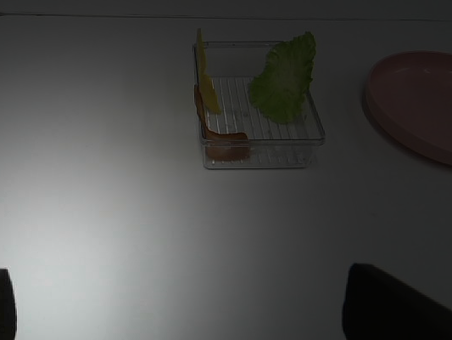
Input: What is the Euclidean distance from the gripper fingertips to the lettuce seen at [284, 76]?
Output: roughly 17.4 inches
